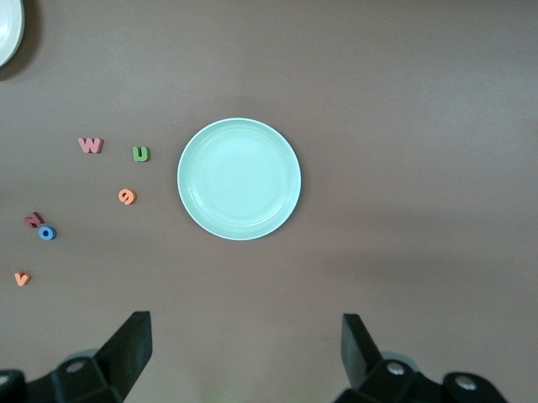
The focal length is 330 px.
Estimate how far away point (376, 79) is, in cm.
50.8
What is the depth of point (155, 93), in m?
0.521
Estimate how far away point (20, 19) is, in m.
0.486
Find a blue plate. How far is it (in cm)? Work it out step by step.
Pixel: (238, 171)
Edges: (177, 179), (300, 179)
Size in pixels = 300 - 177 = 123 px
Physical size ~ 19.7 cm
Distance = focal length * physical size / size in pixels = 330 * 19.7 / 123 = 52.9 cm
